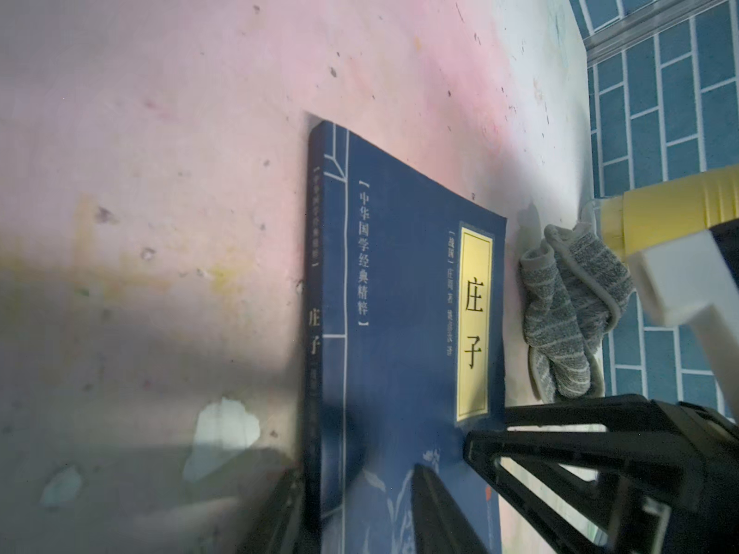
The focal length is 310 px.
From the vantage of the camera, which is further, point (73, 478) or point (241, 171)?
point (241, 171)

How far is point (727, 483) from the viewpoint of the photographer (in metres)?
0.099

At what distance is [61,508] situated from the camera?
5.6cm

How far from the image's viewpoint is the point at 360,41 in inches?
5.14

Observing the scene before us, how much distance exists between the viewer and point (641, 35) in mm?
570

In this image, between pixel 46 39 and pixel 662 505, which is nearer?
pixel 46 39

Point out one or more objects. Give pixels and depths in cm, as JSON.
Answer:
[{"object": "cloth", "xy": [565, 308], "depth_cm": 25.3}]

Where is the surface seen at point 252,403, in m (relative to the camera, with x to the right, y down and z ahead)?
(-0.033, 0.033, 0.085)

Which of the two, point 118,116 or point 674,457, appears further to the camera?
point 674,457

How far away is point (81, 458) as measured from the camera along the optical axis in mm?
59

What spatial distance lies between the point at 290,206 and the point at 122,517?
0.272ft

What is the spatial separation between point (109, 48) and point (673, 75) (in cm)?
78.1

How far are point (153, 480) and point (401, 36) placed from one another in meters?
0.183

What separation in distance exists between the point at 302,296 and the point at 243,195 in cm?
3.3

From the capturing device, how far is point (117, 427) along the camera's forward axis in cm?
6.3

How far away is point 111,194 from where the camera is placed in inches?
2.64

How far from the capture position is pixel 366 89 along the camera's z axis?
131mm

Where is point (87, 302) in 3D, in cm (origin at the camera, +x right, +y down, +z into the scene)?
(-5.9, 0.5, 6.2)
